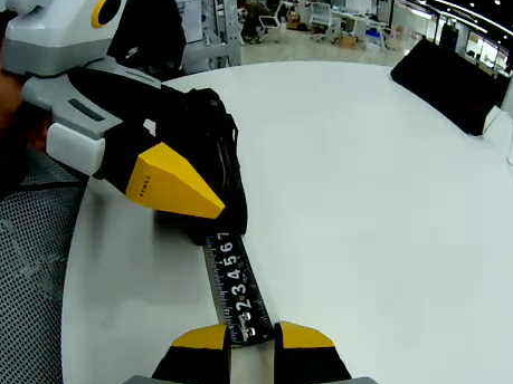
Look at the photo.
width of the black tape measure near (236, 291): 1.0 inches
